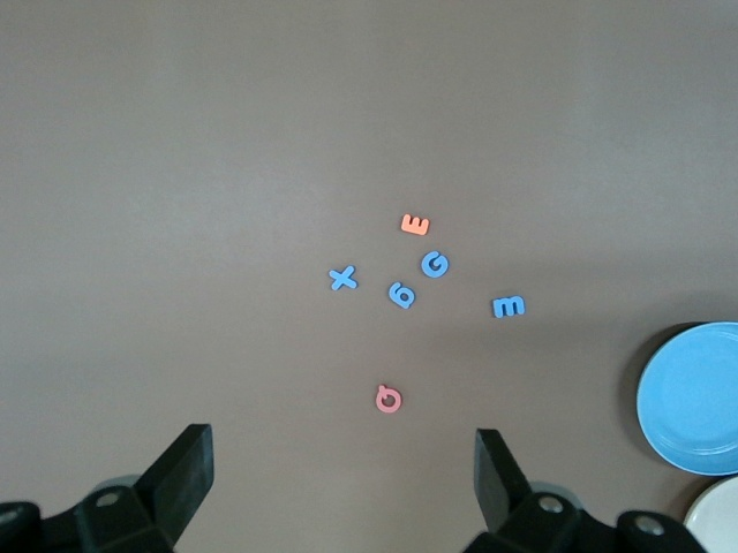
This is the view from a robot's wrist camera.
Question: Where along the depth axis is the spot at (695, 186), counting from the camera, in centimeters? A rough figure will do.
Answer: Roughly 55cm

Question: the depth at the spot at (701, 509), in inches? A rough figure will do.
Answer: Roughly 23in

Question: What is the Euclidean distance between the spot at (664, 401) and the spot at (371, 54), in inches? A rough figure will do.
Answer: Roughly 23in

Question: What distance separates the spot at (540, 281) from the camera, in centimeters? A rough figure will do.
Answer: Roughly 57cm

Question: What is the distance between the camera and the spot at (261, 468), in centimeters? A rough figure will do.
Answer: Roughly 61cm

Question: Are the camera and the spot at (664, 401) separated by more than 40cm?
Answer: Yes

